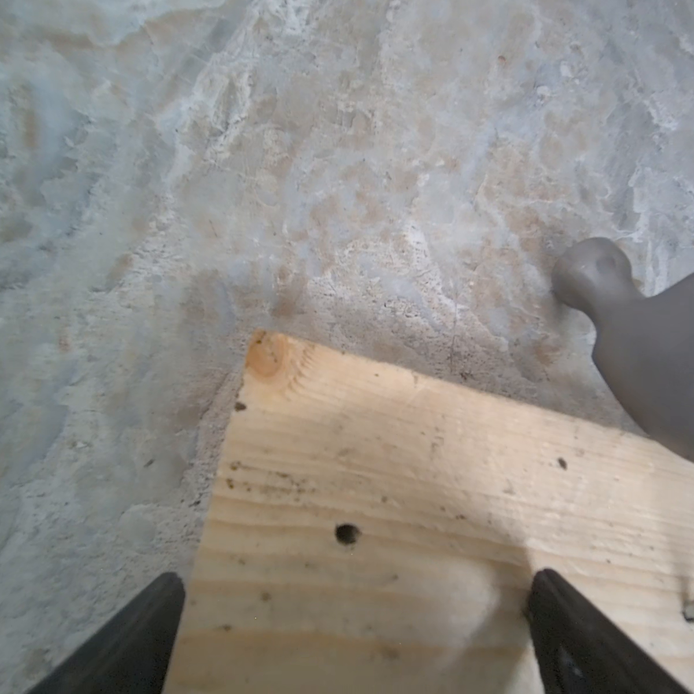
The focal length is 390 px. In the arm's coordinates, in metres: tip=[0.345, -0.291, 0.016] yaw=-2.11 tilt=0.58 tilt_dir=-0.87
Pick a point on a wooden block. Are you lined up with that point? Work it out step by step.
Wooden block: at (419, 469)
Going straight down, the gripper lands at: (358, 583)
Offset right in the picture ≈ 0.014 m
Offset up in the picture ≈ 0.026 m
Picture right, in the arm's axes = (cos(yaw), sin(yaw)) = (cos(-2.11), sin(-2.11)) = (-0.513, -0.858)
Picture up, in the arm's axes = (-sin(yaw), cos(yaw)) = (0.858, -0.513)
Move = offset right * picture right + offset up * picture up = 0.014 * (-0.513, -0.858) + 0.026 * (0.858, -0.513) = (0.015, -0.025) m
Target = tip + move = (0.345, -0.291) + (0.015, -0.025) = (0.360, -0.316) m
Length of the move = sqrt(0.015^2 + (-0.025)^2) = 0.029 m
Lined up (within 0.02 m)? 0.029 >= 0.02, so no
